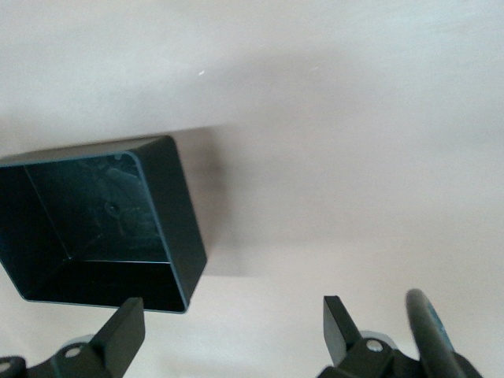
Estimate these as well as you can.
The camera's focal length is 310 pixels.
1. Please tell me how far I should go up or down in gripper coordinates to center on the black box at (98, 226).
Down: 4.3 cm.
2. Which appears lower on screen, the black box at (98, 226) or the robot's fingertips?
The robot's fingertips.
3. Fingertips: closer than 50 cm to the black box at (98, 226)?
Yes.
